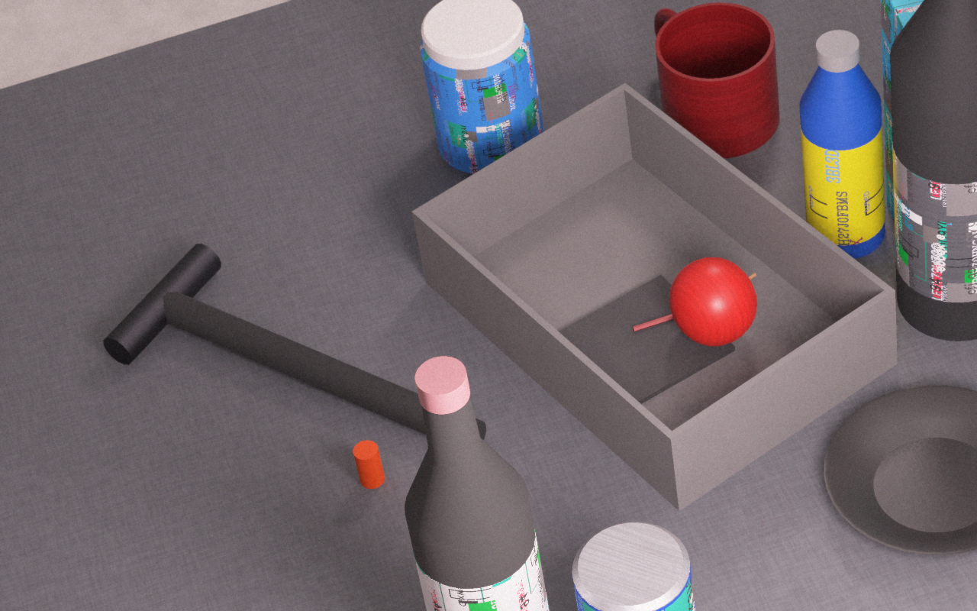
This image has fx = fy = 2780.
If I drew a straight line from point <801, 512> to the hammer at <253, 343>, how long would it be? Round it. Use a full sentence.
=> The Euclidean distance from point <801, 512> to the hammer at <253, 343> measures 0.4 meters.
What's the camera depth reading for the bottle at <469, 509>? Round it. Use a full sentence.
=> The z-distance from the camera to the bottle at <469, 509> is 1.7 meters.
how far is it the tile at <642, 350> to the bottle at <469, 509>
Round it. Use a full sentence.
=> The tile at <642, 350> and the bottle at <469, 509> are 0.4 meters apart.
